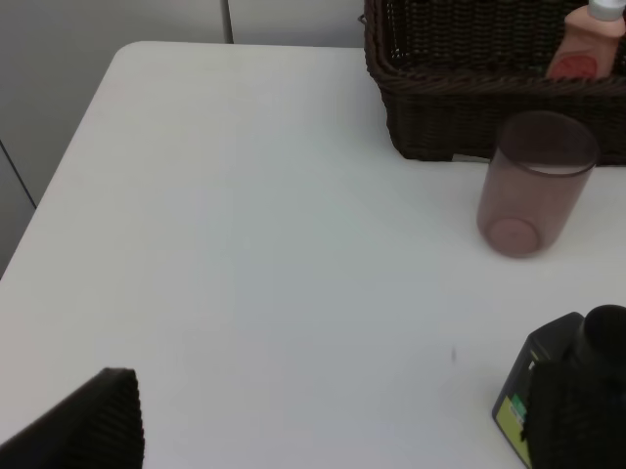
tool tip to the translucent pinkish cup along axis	29.0 cm
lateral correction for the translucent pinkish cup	right: 15.2 cm
